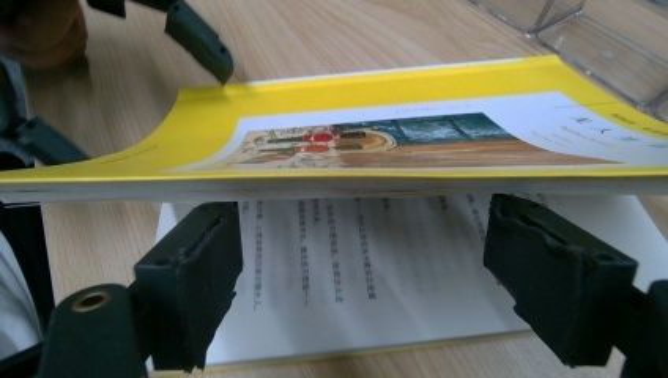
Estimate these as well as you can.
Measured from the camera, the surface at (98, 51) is 239 millimetres away.
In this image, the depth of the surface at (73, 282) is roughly 155 millimetres.
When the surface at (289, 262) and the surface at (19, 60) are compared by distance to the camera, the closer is the surface at (289, 262).
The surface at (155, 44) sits 240 millimetres from the camera.
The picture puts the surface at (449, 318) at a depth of 142 millimetres.
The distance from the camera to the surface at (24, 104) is 216 millimetres.
